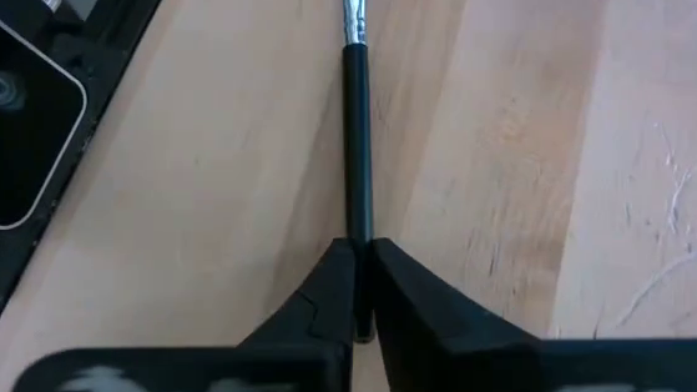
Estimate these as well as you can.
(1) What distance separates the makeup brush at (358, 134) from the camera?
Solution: 102 millimeters
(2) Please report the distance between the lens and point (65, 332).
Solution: 93 millimeters
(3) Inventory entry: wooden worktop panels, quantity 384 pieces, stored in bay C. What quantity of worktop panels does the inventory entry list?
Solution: 384 pieces
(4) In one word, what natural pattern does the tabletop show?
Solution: Woodgrain
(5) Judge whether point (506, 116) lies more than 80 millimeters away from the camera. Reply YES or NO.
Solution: YES
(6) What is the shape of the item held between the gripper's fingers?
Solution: Long, thin and straight
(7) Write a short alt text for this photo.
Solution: A robot gripper closes around a slim black handle above a wooden surface.
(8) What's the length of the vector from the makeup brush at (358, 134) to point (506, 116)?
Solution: 39 millimeters
